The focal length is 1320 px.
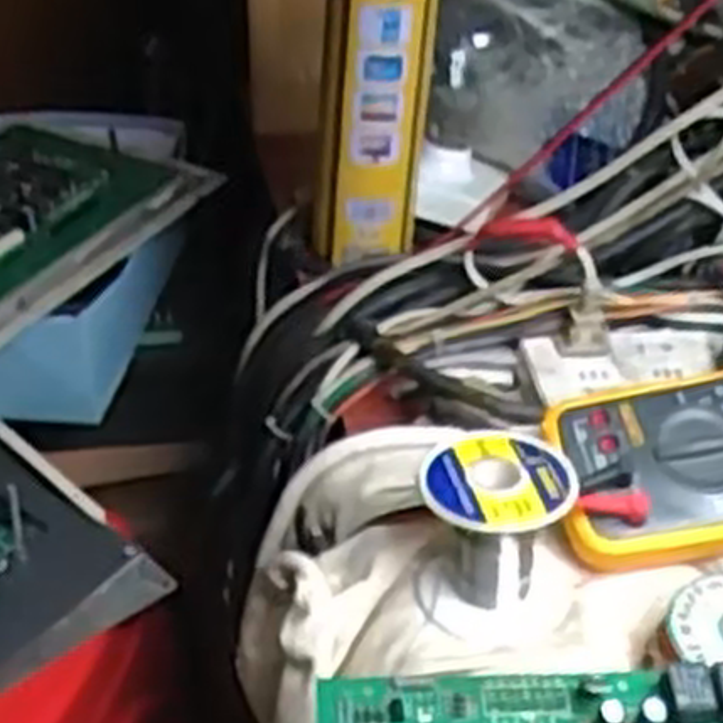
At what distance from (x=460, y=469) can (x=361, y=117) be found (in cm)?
28.3

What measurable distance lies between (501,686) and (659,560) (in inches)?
5.24

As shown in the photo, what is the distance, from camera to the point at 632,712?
481mm

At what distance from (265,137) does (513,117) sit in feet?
0.633

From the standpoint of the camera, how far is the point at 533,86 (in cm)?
86.9

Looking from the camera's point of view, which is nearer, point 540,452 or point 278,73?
point 540,452

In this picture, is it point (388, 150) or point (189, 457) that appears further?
point (189, 457)

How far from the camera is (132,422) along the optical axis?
3.396 feet

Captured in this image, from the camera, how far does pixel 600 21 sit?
0.862 meters

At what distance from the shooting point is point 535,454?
56.0 cm

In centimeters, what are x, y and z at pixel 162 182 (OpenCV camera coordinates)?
(-15.4, -13.9, 101.5)

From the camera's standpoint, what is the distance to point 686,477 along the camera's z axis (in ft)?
1.946

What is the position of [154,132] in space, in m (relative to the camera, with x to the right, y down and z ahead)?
(-0.177, -0.196, 1.114)

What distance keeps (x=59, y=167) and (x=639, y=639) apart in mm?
629

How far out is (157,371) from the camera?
1043 millimetres

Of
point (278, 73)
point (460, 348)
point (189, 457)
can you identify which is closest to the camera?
point (460, 348)

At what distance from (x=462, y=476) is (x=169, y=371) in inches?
21.09

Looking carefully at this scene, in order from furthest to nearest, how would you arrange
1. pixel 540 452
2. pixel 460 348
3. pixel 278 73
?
pixel 278 73
pixel 460 348
pixel 540 452

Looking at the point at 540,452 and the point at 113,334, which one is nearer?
the point at 540,452

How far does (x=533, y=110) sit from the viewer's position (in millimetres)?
874

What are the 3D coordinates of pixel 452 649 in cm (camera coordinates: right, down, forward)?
(3.8, 12.0, 56.3)

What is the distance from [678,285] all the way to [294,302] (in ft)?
0.744

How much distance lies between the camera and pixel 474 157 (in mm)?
879
